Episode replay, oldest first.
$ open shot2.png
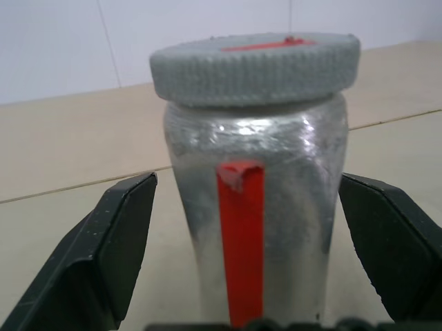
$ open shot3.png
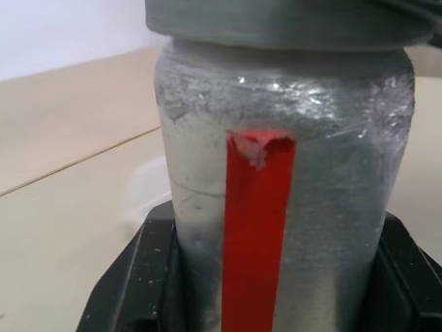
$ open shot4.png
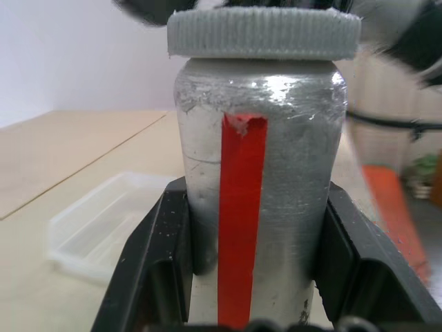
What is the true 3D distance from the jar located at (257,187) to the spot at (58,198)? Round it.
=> 31 centimeters.
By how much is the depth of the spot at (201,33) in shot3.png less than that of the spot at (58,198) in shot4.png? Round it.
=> 24 centimeters.
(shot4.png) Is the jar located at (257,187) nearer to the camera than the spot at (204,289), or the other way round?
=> The jar located at (257,187).
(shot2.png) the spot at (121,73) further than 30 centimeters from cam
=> Yes.
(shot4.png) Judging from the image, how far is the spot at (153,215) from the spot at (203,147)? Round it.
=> 2 centimeters.
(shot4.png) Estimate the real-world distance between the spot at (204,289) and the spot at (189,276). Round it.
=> 1 centimeter.
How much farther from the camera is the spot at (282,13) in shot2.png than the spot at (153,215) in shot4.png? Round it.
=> 54 centimeters.
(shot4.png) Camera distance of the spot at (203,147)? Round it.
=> 6 centimeters.
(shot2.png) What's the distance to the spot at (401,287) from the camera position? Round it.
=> 6 centimeters.
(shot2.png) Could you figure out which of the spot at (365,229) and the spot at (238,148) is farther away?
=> The spot at (365,229).
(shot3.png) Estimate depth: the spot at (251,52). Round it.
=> 6 centimeters.
